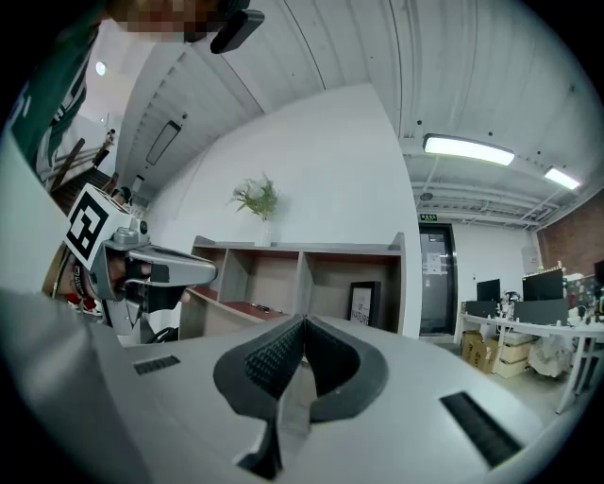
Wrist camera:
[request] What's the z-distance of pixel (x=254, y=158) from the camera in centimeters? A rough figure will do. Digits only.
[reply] 97
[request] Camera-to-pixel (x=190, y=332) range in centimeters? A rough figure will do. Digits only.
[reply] 60
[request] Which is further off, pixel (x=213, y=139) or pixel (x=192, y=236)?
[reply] pixel (x=213, y=139)
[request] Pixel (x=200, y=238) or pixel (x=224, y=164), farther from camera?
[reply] pixel (x=224, y=164)
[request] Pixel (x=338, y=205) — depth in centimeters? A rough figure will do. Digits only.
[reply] 57
